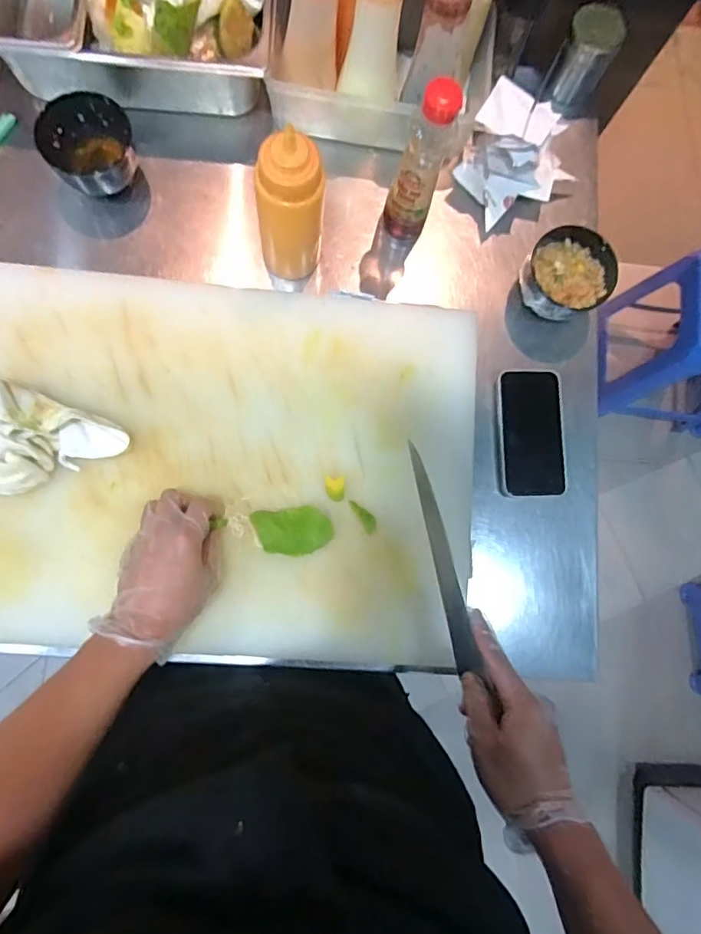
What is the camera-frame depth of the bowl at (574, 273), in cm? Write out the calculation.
Edge pixels: (518, 274), (618, 274)
Real size across the line of sight ≈ 11.6 cm
Size in pixels = 618 - 518 = 100 px
Focal length ≈ 530 px
Distance from the camera = focal length · real size / size in pixels = 530 · 11.6 / 100 = 61.5 cm
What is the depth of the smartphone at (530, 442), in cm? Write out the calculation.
Edge pixels: (526, 371), (532, 497)
Real size across the line of sight ≈ 14.6 cm
Size in pixels = √((532 - 526)² + (497 - 371)²) = 126 px
Distance from the camera = focal length · real size / size in pixels = 530 · 14.6 / 126 = 61.4 cm
